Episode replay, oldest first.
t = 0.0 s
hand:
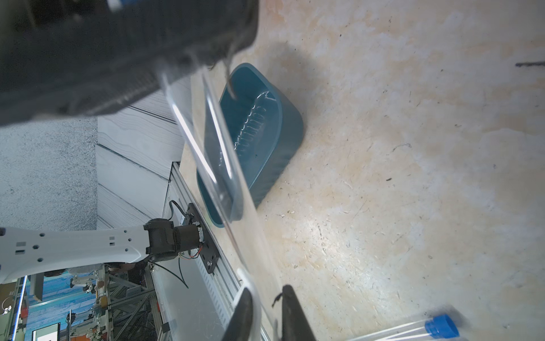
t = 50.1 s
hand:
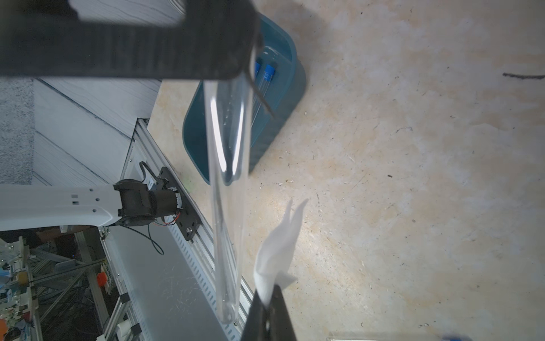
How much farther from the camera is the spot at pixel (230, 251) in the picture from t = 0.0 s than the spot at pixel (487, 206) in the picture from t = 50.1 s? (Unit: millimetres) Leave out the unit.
231
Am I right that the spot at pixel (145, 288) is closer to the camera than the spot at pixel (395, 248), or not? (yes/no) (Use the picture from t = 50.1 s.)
no
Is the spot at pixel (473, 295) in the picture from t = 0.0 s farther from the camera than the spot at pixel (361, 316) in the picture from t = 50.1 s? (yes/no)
no
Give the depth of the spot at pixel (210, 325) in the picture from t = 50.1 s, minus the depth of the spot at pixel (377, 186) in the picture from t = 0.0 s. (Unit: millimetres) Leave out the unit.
216
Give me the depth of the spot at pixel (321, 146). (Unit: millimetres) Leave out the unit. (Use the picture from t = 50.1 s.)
288
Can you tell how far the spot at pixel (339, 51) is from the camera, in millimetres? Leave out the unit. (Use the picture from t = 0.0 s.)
244
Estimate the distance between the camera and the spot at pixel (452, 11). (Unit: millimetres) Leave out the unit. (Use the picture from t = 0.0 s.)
170
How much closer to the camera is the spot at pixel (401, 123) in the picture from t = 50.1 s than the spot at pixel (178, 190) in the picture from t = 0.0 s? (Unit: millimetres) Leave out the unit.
399
